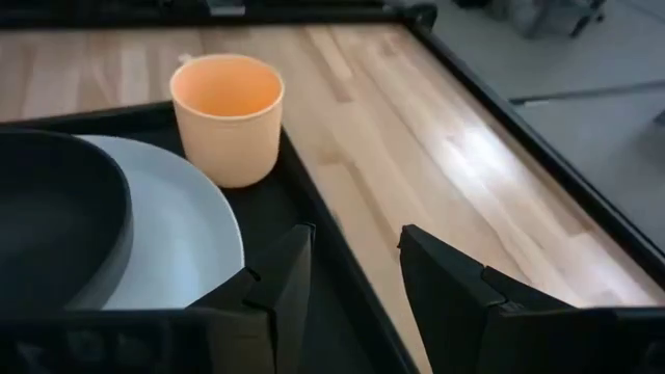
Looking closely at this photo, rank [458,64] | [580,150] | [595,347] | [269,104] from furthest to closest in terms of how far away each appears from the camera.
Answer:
[580,150]
[458,64]
[269,104]
[595,347]

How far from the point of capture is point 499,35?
113.39 inches

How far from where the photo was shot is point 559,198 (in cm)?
38.5

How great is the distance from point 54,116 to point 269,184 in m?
0.21

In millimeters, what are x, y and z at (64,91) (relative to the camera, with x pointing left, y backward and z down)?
(289, -362, -101)

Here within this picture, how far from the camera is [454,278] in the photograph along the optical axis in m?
0.07

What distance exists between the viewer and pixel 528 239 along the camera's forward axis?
34.6cm

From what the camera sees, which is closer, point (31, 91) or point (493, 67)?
point (31, 91)

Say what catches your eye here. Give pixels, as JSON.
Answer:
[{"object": "cup", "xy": [230, 109]}]

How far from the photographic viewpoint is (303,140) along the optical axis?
1.234 ft

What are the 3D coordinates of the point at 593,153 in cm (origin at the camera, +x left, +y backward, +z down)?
(-159.7, -202.9, -19.3)

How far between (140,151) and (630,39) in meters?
4.50

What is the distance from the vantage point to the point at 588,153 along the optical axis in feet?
6.63

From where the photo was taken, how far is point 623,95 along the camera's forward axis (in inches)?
100.61

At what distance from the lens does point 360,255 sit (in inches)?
11.72

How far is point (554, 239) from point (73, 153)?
16.95 inches

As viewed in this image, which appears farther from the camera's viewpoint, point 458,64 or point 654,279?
point 458,64

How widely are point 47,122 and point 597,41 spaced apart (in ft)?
13.67
